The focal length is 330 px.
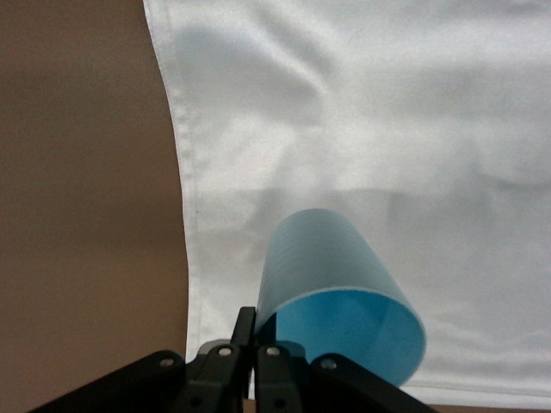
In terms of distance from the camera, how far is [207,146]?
0.243 meters

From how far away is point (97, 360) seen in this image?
0.328 metres

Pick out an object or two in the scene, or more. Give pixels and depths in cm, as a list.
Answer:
- cup [323,258]: 14.1 cm

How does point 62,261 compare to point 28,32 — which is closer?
point 28,32

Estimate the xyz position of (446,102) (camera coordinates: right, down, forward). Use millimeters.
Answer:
(113, -72, 222)

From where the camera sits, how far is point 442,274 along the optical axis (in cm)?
26.7

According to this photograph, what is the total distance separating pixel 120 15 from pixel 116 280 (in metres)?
0.209

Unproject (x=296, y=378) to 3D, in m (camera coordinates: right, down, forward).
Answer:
(0.006, 0.052, 0.103)

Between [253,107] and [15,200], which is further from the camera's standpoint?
[15,200]

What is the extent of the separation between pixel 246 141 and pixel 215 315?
0.153 m

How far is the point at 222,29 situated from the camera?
0.678 ft

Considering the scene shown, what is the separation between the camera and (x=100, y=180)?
262 millimetres

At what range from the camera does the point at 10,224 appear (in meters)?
0.282

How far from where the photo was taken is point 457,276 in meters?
0.267

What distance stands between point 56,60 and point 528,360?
444mm

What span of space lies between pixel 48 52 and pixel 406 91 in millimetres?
249

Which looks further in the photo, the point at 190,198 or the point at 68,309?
the point at 68,309

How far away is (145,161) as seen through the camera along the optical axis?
25.5 centimetres
